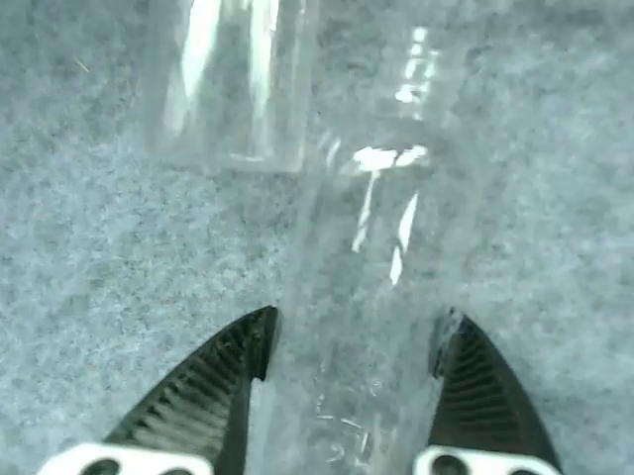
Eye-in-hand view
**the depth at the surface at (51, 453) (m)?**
Approximately 0.176 metres.

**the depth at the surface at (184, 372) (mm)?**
Approximately 97 millimetres.

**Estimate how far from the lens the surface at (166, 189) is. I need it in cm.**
Approximately 15.1 centimetres.

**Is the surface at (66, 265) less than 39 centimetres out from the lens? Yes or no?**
Yes.

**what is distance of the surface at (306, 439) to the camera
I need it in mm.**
Approximately 144 millimetres.

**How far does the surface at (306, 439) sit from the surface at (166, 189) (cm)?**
Approximately 9.4 centimetres.

